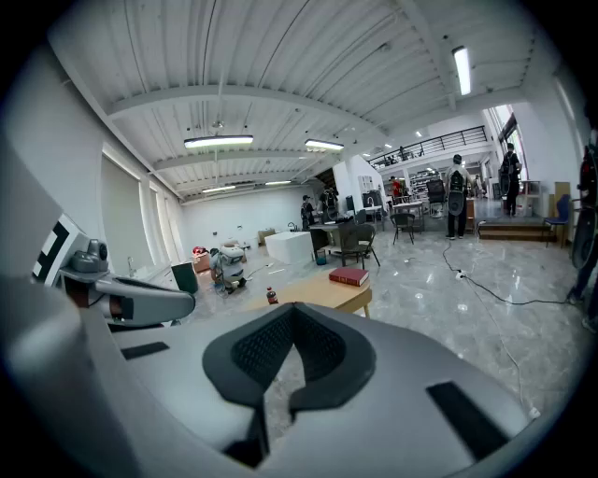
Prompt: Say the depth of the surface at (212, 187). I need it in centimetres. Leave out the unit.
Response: 446

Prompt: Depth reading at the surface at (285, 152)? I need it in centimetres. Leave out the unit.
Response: 362

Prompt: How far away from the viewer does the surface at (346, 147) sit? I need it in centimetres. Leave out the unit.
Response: 400

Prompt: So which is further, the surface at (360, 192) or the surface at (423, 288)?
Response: surface at (360, 192)

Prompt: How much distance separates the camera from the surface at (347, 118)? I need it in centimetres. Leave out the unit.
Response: 220

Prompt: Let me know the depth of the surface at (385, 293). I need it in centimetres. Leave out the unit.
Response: 138

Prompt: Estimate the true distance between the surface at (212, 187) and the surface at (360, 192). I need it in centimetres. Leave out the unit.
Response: 517

